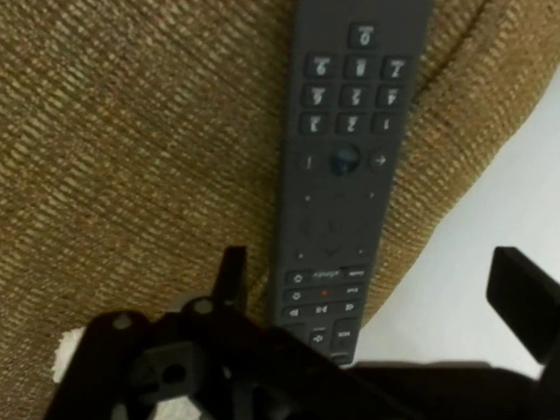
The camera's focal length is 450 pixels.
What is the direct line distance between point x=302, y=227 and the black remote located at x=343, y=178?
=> Estimated: 2.5 centimetres.
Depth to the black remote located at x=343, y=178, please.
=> I'd estimate 17.2 centimetres.
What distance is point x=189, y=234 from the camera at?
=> Around 18.9 centimetres.
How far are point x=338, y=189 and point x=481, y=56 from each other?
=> Around 7.7 centimetres.
